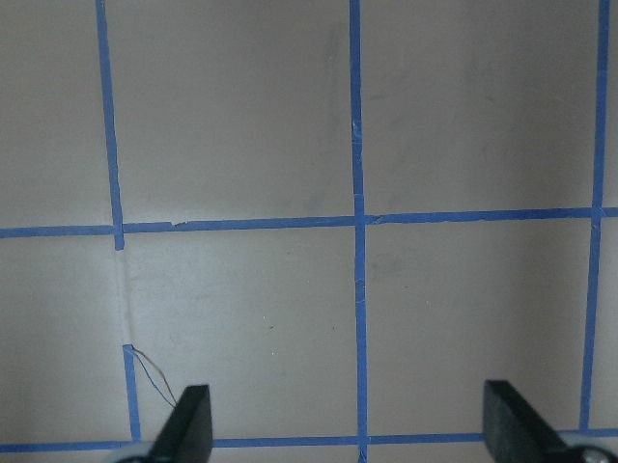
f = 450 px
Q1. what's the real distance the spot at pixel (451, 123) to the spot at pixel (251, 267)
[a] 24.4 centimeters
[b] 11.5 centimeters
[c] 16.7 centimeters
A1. [a]

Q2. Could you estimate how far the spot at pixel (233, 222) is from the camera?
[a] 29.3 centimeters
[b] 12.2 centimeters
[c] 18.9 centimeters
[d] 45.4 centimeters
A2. [d]

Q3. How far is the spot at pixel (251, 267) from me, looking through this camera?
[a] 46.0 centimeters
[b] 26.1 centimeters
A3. [a]

